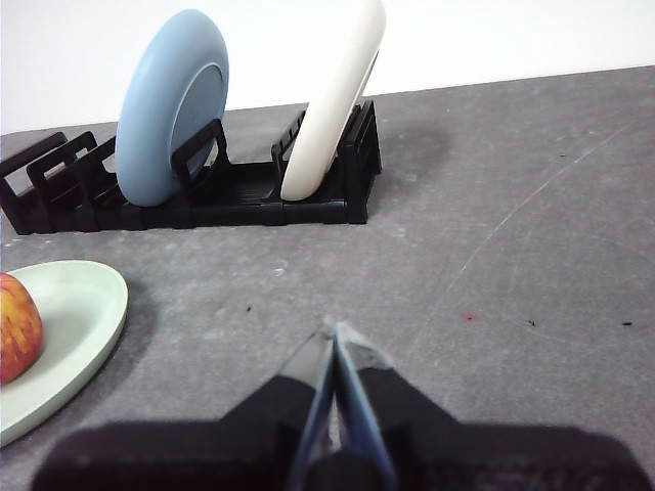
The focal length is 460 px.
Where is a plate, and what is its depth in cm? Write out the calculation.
Location: (176, 94)
Opposite edges: (126, 198), (214, 23)
Size in the image = √((214 − 126)² + (198 − 23)²) = 196 px
Actual size ≈ 17.8 cm
Depth = focal length × actual size / size in the image = 460 × 17.8 / 196 = 41.8 cm
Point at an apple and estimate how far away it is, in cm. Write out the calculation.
Location: (22, 327)
Opposite edges: (21, 284), (21, 372)
Size in the image = 372 − 284 = 88 px
Actual size ≈ 5.9 cm
Depth = focal length × actual size / size in the image = 460 × 5.9 / 88 = 30.8 cm
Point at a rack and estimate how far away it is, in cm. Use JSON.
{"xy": [80, 181], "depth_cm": 46.7}
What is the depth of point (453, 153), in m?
0.514
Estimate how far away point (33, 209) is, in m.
0.512
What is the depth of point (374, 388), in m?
0.091
